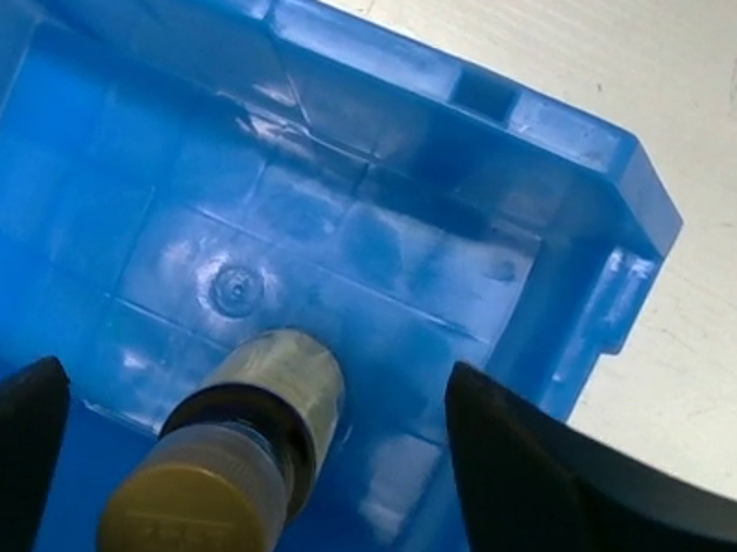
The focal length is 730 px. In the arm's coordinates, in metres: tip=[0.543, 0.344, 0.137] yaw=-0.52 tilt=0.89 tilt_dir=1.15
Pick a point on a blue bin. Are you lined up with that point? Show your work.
Blue bin: at (8, 128)
Where the gripper would land, going straight down: (275, 361)
Error right in the picture: about -0.111 m
Error up in the picture: about 0.078 m
Picture right, in the arm's axes = (cos(yaw), sin(yaw)) = (cos(-0.52), sin(-0.52)) = (0.868, -0.497)
Picture up, in the arm's axes = (-sin(yaw), cos(yaw)) = (0.497, 0.868)
Move = error right * picture right + error up * picture up = -0.111 * (0.868, -0.497) + 0.078 * (0.497, 0.868) = (-0.058, 0.123) m
New position = tip + move = (0.543, 0.344) + (-0.058, 0.123) = (0.485, 0.467) m
Distance to move = sqrt((-0.058)^2 + 0.123^2) = 0.136 m
Lined up (within 0.02 m)? 0.136 >= 0.02, so no
